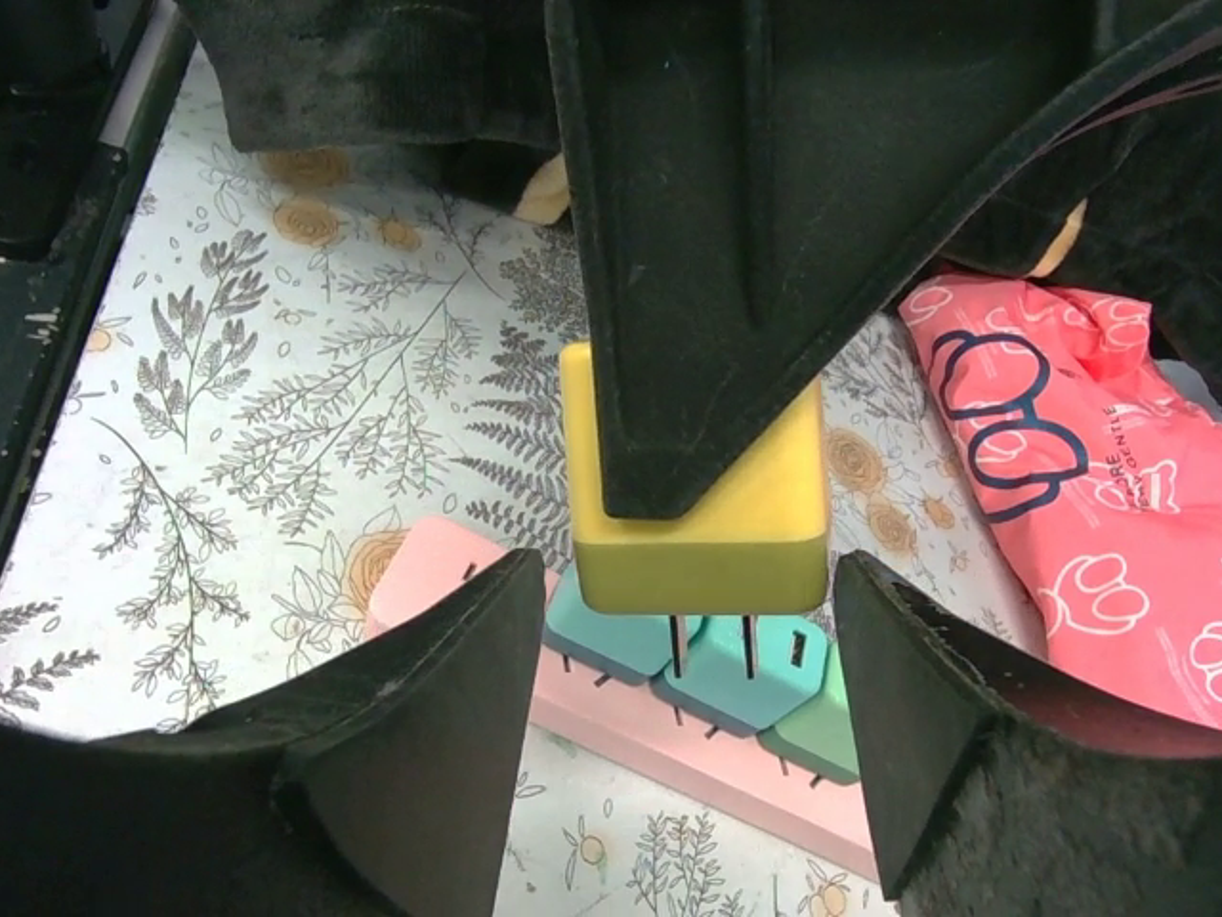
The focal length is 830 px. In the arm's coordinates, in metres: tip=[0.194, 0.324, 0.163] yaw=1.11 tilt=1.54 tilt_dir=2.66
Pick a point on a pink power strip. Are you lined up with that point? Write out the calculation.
Pink power strip: at (596, 711)
Where the gripper would land, going straight down: (687, 569)
Offset right in the picture ≈ 0.029 m, ignoring height (the point only appears left of the landing spot because of the viewpoint)
Offset up in the picture ≈ 0.025 m, ignoring height (the point only appears below the landing spot because of the viewpoint)
Picture right, in the arm's axes = (cos(yaw), sin(yaw)) = (cos(1.11), sin(1.11)) = (0.445, 0.896)
Picture up, in the arm's axes = (-sin(yaw), cos(yaw)) = (-0.896, 0.445)
Move = offset right × picture right + offset up × picture up = 0.029 × (0.445, 0.896) + 0.025 × (-0.896, 0.445) = (-0.009, 0.037) m
Target = tip + move = (0.194, 0.324) + (-0.009, 0.037) = (0.185, 0.361) m
Length of the move = √((-0.009)² + 0.037²) = 0.038 m
Lined up (within 0.02 m)? 0.038 ≥ 0.02, so no
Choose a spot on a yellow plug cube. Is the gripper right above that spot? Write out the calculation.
Yellow plug cube: at (736, 558)
Where the gripper would land, going straight down: (687, 569)
Offset right in the picture ≈ -0.002 m
Offset up in the picture ≈ -0.010 m
Picture right, in the arm's axes = (cos(yaw), sin(yaw)) = (cos(1.11), sin(1.11)) = (0.445, 0.896)
Picture up, in the arm's axes = (-sin(yaw), cos(yaw)) = (-0.896, 0.445)
Move = offset right × picture right + offset up × picture up = -0.002 × (0.445, 0.896) + (-0.010) × (-0.896, 0.445) = (0.008, -0.006) m
Target = tip + move = (0.194, 0.324) + (0.008, -0.006) = (0.202, 0.318) m
Length of the move = √(0.008² + (-0.006)²) = 0.010 m
Lined up (within 0.02 m)? 0.010 < 0.02, so yes
